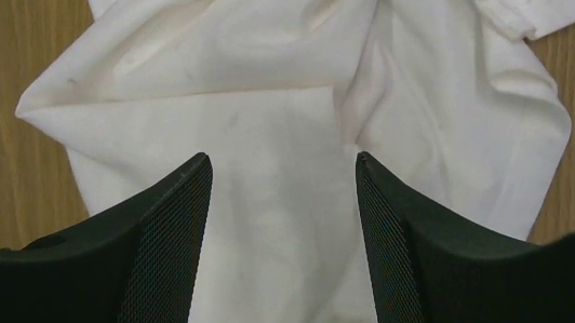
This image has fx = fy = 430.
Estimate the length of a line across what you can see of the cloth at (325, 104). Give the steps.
Physical span ≈ 28.2 cm
Opposite edges: (18, 104), (560, 104)
Apparent span = 560 - 18 = 542 px
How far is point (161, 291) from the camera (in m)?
0.10
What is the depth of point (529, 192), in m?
0.20
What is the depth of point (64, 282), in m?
0.06
